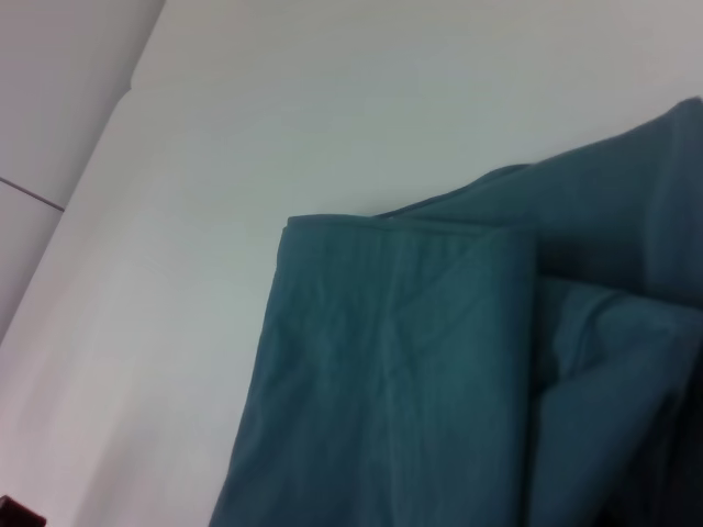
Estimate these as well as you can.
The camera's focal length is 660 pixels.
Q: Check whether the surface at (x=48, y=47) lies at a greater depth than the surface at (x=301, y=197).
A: yes
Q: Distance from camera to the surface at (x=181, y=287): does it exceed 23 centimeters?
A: yes
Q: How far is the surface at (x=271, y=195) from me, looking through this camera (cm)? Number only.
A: 47.1
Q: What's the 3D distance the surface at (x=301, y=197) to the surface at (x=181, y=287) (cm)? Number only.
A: 12.9
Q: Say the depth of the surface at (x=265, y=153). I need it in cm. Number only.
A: 50.3
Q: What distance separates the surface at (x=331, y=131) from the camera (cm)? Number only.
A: 45.4
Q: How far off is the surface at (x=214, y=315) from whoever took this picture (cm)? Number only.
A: 45.8
